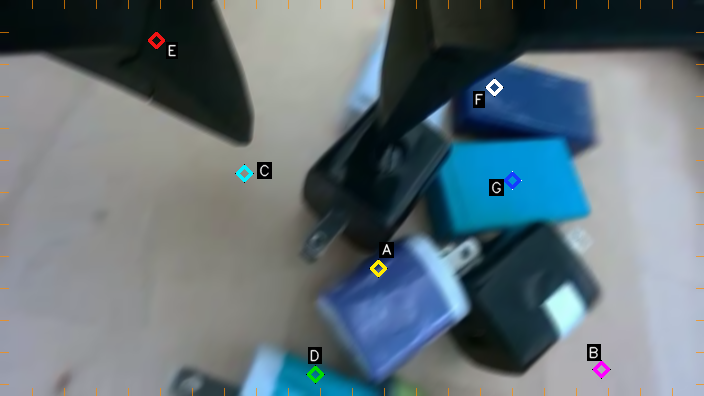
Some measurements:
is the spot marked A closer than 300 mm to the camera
Yes

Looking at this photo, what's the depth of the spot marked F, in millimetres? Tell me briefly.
Looks like 157 mm.

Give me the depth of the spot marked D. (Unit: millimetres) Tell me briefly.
That's 104 mm.

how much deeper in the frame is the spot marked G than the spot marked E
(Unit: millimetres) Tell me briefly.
79 mm more distance.

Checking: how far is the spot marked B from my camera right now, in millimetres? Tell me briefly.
About 143 mm.

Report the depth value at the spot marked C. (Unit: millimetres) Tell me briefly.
The depth is 139 mm.

